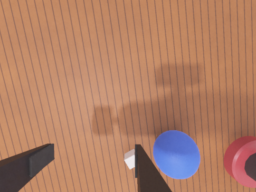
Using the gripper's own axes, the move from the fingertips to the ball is 3.8 in to the right, 0.6 in down and 0.8 in forward.
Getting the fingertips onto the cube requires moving 1.4 in to the right, 1.8 in down and 2.4 in forward.
